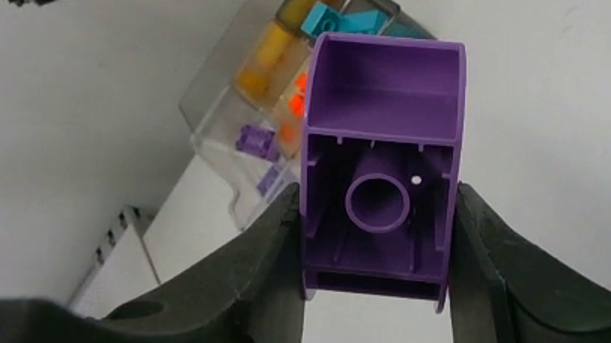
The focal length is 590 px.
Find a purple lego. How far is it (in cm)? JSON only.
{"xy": [386, 97], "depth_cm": 13.4}
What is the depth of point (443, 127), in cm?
12.0
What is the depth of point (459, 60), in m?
0.128
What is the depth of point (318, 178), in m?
0.126
